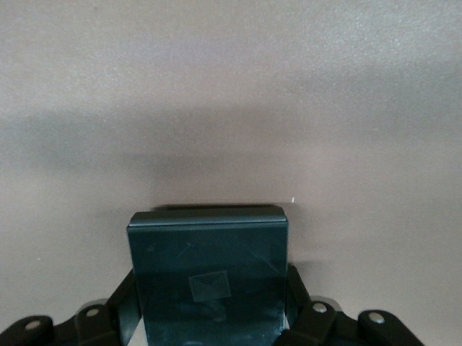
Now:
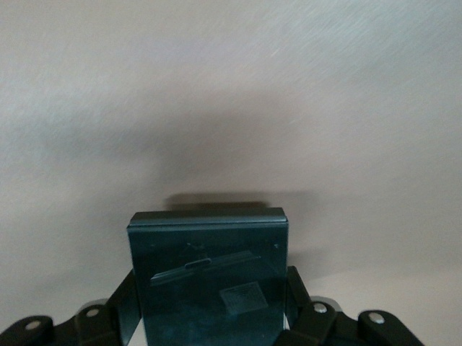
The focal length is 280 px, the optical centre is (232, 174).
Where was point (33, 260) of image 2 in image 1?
[200, 81]
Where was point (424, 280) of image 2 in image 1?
out of view
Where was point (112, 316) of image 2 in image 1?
on the gripper
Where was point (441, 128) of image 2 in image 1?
out of view
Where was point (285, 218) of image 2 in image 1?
moved
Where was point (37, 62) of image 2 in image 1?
out of view
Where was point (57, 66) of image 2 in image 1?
out of view
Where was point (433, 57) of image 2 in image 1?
out of view
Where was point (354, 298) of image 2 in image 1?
out of view
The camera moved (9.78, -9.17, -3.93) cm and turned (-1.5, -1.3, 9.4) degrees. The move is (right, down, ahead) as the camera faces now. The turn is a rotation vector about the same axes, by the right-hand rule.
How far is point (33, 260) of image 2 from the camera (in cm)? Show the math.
Match in image 1: (200, 81)
Lens distortion: small
With the camera's turn undone = (200, 81) rotated by (1.5, 1.3, -9.4) degrees = (191, 79)
Disparity in y = 79 - 260 = -181 px
Pixels from centre = 79 - 174 = -95 px
Depth = (focal length * move down - pixels from centre * move ahead) / disparity = (280 * (-9.17) - (-95) * (-3.93)) / (-181) = (-2567.6 - 373.35) / (-181) = -2940.95 / (-181) = 16.2 cm
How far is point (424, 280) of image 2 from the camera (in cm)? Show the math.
Match in image 1: out of view, so can't triangulate
Estimated depth ~ 15.9 cm
